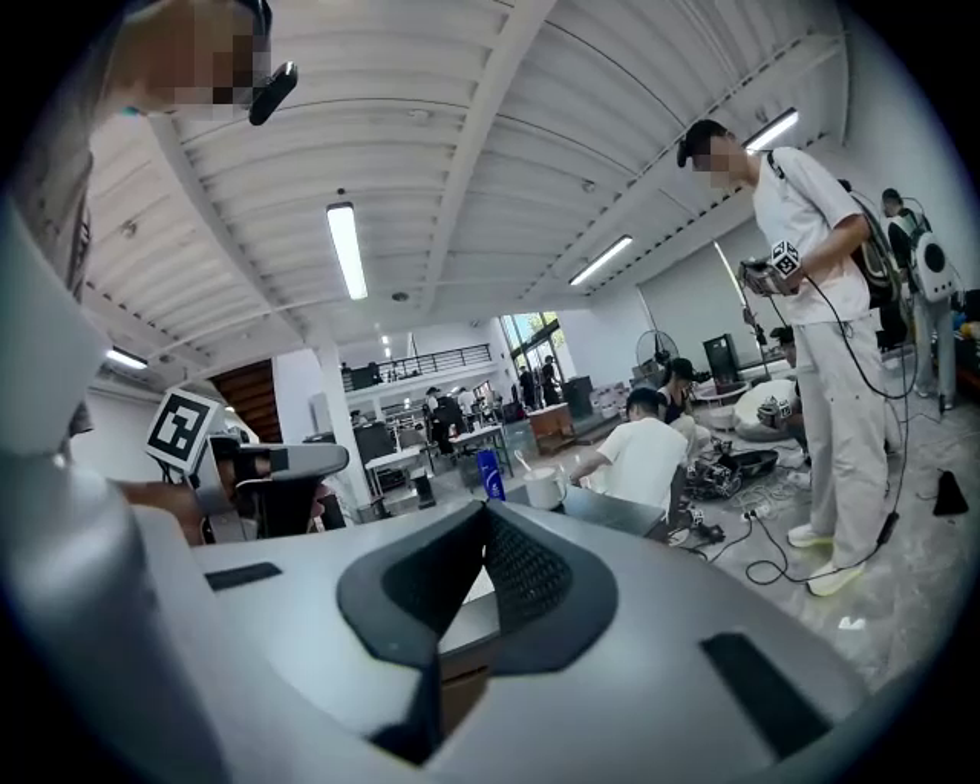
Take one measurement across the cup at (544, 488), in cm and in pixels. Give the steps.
Real size ≈ 10.9 cm
Opposite edges: (525, 488), (567, 488)
Size in pixels = 567 − 525 = 42 px
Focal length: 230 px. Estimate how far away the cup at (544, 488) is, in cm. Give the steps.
Depth = focal length × real size / size in pixels = 230 × 10.9 / 42 = 59.7 cm
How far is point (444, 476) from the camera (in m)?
3.542
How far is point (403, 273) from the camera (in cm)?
253.2
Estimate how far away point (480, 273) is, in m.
3.030
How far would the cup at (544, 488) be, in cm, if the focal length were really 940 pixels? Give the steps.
Depth = focal length × real size / size in pixels = 940 × 10.9 / 42 = 244.0 cm
